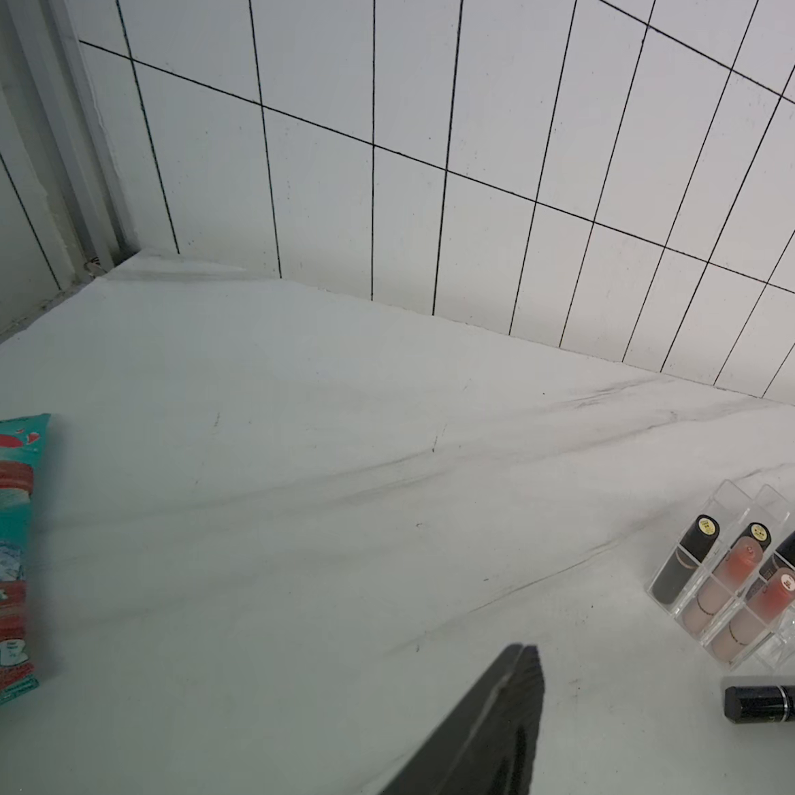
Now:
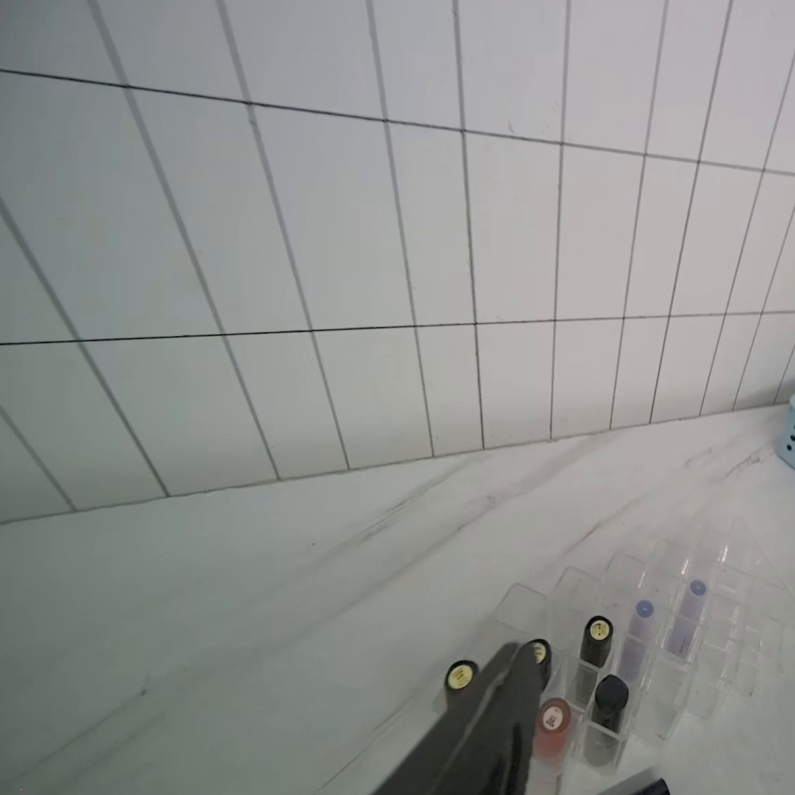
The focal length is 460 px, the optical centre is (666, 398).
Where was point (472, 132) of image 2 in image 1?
[784, 98]
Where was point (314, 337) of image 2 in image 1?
[592, 228]
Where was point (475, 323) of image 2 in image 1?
[708, 262]
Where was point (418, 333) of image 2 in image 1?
[663, 254]
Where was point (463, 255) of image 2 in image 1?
[727, 200]
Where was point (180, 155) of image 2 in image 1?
[580, 51]
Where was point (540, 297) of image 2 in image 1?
[766, 258]
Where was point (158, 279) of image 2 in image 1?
[516, 142]
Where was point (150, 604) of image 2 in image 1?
[435, 388]
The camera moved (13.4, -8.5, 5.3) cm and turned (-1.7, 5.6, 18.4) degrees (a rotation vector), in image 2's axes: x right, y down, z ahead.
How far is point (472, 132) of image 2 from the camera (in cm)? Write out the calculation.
Same point in image 1: (784, 98)
Lens distortion: small, but non-square pixels can throw off triangulation
Depth ≈ 36.6 cm
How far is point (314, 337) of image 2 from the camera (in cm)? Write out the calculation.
Same point in image 1: (592, 228)
Lens distortion: small, but non-square pixels can throw off triangulation
Depth ≈ 39.6 cm
